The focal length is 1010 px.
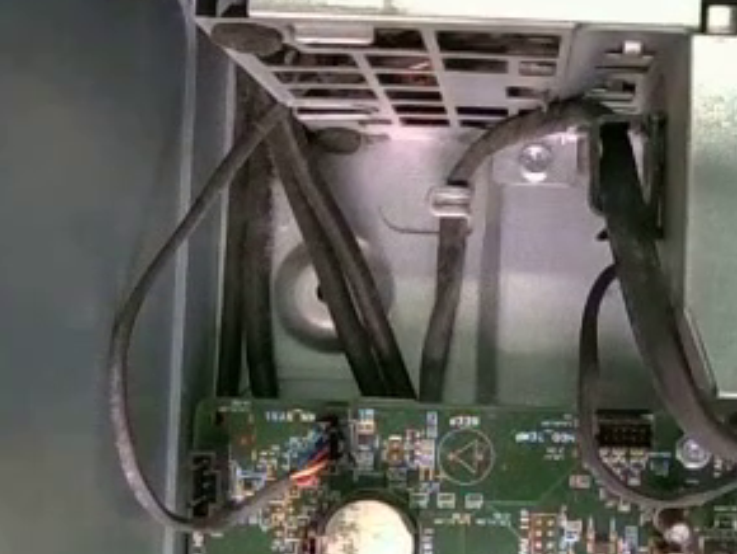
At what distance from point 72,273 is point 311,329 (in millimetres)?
78

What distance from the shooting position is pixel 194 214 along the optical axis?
0.206 metres

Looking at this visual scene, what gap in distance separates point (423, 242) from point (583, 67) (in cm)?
8.4

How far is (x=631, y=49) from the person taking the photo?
5.95 inches

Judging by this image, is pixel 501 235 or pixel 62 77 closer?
pixel 62 77

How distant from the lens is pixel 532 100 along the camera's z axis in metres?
0.197

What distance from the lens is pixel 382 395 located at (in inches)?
9.29

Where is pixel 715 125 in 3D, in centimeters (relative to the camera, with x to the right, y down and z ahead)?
(4.9, -2.2, 13.8)

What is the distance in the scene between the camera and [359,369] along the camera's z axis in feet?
0.775

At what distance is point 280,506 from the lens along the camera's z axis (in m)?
0.228

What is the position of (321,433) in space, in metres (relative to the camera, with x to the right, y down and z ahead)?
(-0.009, 0.032, 0.209)

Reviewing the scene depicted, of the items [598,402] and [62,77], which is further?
[598,402]

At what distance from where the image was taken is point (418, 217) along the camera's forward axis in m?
0.244

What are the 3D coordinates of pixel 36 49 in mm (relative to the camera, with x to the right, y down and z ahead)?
(-50, -35, 163)

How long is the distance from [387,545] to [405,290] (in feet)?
0.195

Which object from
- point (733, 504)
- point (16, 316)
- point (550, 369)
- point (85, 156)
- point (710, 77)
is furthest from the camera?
point (550, 369)

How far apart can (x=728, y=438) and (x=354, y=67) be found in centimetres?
9.1

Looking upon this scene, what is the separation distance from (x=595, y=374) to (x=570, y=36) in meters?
0.092

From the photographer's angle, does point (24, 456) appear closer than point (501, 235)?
Yes

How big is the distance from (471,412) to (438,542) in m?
0.029

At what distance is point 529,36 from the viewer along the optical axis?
0.153m

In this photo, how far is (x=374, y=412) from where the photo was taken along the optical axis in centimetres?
22.6

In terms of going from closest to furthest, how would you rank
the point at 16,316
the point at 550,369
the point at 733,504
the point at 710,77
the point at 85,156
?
the point at 710,77 → the point at 16,316 → the point at 85,156 → the point at 733,504 → the point at 550,369
